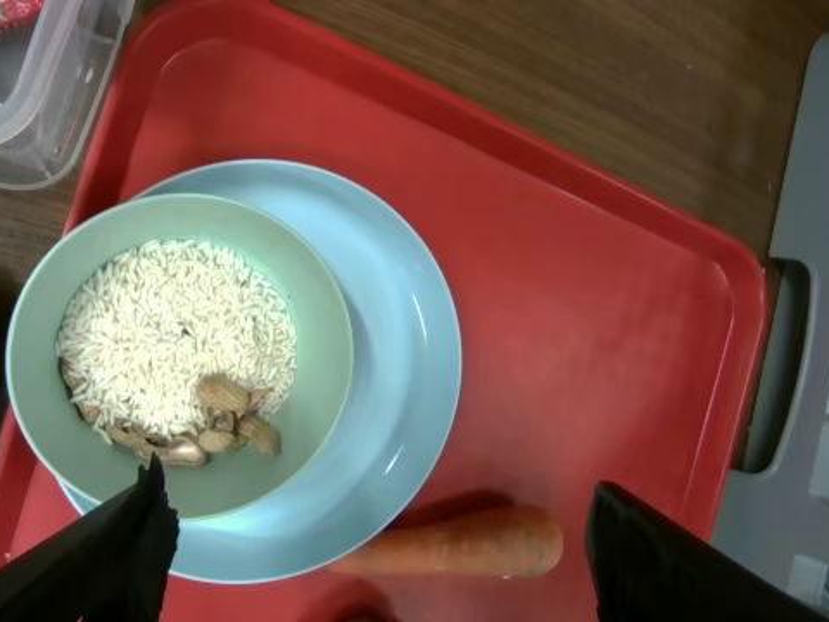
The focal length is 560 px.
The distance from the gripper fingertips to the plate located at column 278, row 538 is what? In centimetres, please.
18.8 cm
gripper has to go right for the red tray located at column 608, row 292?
Yes
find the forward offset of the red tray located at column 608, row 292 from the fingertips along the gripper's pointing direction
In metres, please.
0.237 m
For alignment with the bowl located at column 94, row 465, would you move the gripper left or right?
Left
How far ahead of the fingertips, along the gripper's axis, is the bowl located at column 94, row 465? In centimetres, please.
8.9 cm
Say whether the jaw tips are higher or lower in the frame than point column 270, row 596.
Higher
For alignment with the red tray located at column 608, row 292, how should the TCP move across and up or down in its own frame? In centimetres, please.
Right by 13.7 cm and down by 6.5 cm
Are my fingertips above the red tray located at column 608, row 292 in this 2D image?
No
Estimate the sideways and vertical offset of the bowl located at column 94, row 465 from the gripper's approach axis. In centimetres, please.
Left by 10.5 cm and down by 6.9 cm
